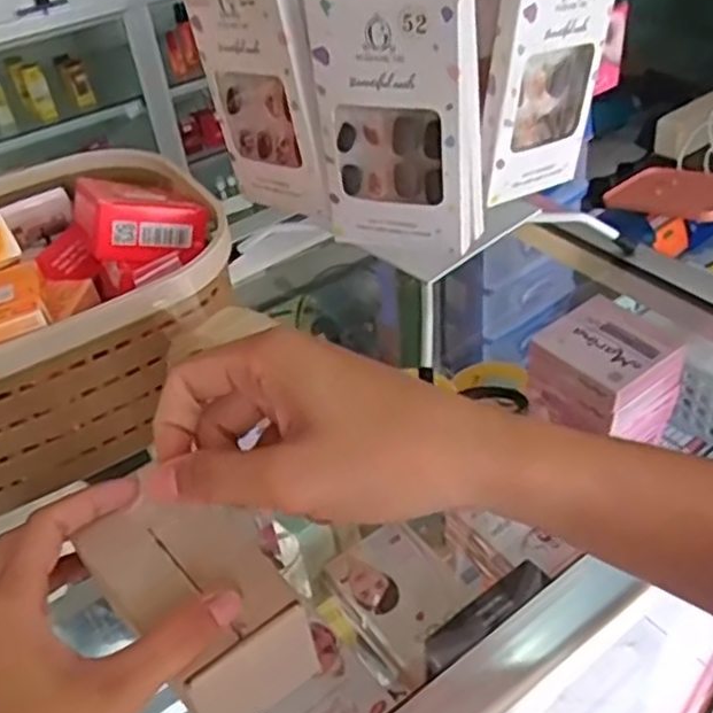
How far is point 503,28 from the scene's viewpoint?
1.173 feet

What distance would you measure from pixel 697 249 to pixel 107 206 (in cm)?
76.3

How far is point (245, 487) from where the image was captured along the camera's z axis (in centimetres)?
24.7

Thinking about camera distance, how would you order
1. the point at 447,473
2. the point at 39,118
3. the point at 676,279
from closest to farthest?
the point at 447,473, the point at 676,279, the point at 39,118

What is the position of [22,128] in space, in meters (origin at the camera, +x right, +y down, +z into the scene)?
(-0.713, -0.486, 1.718)

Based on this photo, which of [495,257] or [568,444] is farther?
[495,257]

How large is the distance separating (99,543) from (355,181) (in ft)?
0.670

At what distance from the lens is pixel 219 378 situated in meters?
0.270

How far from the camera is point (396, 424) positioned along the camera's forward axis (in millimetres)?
245

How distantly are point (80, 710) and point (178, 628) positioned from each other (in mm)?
40

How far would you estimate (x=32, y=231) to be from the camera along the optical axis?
457 mm

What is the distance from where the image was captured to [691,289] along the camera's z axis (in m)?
0.487

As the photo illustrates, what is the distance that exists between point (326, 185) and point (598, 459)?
0.674ft

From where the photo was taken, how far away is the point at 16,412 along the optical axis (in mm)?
368

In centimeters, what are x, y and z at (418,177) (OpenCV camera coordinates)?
(2.9, -8.3, 37.3)

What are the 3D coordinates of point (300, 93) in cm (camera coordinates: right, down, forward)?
(-2.6, -12.1, 37.1)

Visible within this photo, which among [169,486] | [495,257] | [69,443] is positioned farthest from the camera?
[495,257]

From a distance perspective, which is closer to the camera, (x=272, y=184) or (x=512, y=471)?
(x=512, y=471)

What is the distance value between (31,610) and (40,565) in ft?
0.067

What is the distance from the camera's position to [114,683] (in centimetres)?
26.2

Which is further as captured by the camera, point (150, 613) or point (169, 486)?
point (150, 613)

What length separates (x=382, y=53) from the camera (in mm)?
340

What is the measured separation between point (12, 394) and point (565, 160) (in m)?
0.299
